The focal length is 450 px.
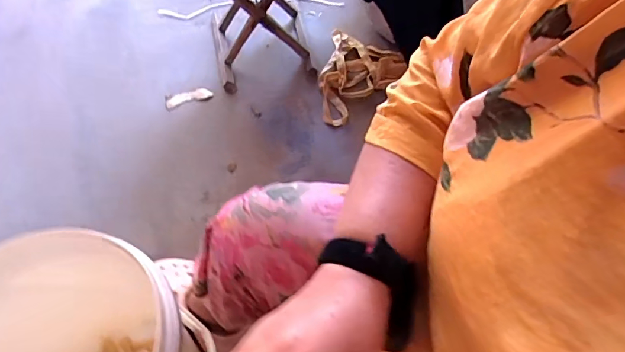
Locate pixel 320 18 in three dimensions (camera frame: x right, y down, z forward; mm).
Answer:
(25, -486, 1377)

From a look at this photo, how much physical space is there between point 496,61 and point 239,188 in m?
0.819

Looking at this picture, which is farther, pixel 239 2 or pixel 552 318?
pixel 239 2

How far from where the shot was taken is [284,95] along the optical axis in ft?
3.867

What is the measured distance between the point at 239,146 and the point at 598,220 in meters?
0.961

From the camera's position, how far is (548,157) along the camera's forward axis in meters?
0.231

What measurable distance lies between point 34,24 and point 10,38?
0.266 ft

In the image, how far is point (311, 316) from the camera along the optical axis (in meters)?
0.293

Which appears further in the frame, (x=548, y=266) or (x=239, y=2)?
(x=239, y=2)

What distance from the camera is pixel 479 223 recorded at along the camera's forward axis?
254 mm

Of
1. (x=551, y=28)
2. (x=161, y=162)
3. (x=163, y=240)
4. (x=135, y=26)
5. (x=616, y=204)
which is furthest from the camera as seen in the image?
(x=135, y=26)

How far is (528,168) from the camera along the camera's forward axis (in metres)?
0.239

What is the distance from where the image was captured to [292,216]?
43.4 cm

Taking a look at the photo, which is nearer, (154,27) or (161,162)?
(161,162)

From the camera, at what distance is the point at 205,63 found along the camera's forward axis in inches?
51.38

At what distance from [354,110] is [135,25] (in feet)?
2.457

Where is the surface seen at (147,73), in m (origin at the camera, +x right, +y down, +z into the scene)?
(-0.470, -0.291, 1.275)

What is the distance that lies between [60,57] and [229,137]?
59.8 cm

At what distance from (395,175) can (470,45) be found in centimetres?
11.1

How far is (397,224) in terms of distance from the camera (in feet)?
1.039

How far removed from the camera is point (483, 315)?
24.5 cm

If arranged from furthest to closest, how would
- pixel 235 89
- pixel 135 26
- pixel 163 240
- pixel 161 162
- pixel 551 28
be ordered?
pixel 135 26 → pixel 235 89 → pixel 161 162 → pixel 163 240 → pixel 551 28

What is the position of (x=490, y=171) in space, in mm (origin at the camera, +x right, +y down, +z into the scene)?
(104, -3, 262)
